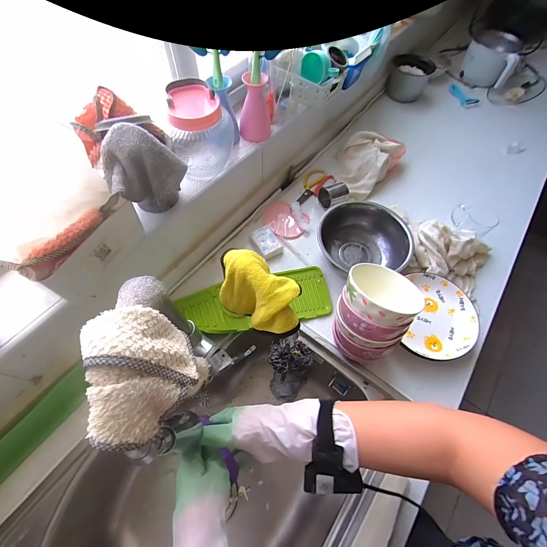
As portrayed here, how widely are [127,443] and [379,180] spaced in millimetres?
775

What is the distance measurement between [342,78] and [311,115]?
0.349 feet

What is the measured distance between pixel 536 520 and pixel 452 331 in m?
0.442

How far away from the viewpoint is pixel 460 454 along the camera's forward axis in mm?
259

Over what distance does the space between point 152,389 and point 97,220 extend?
0.881 feet

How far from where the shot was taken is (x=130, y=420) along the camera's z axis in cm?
22.0

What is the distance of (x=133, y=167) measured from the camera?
0.400 metres

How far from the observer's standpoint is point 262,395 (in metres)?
0.707

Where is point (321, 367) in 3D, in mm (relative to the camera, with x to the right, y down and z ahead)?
(114, 224, 690)

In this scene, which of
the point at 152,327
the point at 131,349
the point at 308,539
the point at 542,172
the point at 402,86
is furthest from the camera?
the point at 402,86

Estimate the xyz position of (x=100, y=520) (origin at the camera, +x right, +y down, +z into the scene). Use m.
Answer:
(-0.316, 0.450, 0.528)

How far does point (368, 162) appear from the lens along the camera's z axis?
30.21 inches

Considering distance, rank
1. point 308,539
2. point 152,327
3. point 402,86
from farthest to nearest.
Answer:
point 402,86 → point 308,539 → point 152,327

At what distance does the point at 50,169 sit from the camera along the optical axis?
1.966 feet

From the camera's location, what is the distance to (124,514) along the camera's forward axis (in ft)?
1.838

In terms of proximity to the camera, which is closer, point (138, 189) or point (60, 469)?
point (138, 189)

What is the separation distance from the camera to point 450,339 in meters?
0.571

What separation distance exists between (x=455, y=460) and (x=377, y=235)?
1.672ft

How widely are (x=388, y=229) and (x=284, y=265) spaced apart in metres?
0.257

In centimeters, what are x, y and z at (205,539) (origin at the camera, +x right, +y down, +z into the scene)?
(-7.0, 27.2, 29.6)

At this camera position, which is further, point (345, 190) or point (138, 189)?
point (345, 190)

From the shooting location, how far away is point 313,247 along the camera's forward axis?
0.691m
